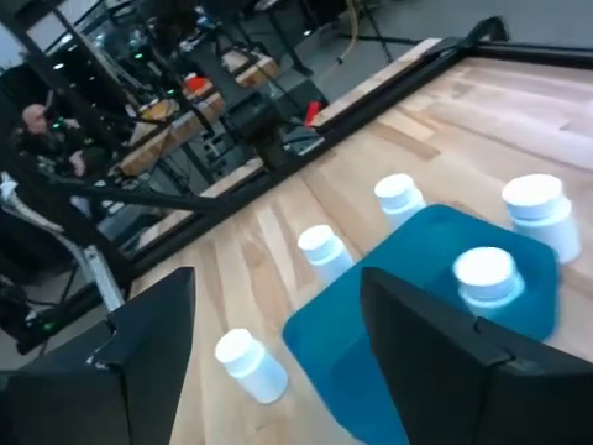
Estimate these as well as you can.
Prompt: If we only count the gripper's forward direction, how far is the bottle at pixel (255, 368) from the fingertips?
Response: Still 20 cm.

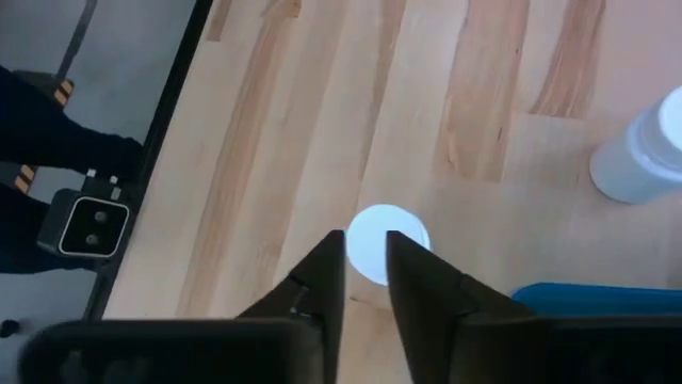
Prompt: If we only count the gripper's forward direction, how far is the white pill bottle from the fingertips?
Response: Still 6 cm.

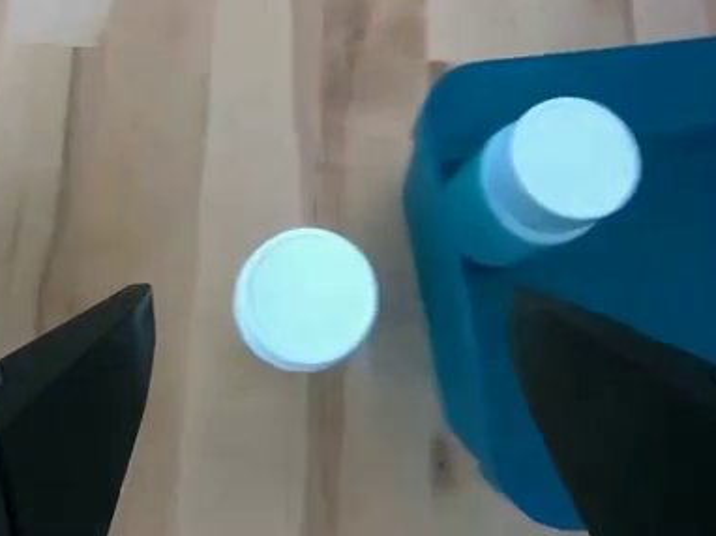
Prompt: If we only count the gripper's forward direction, how far is the bottle at pixel (550, 178) from the fingertips?
Response: Still 6 cm.

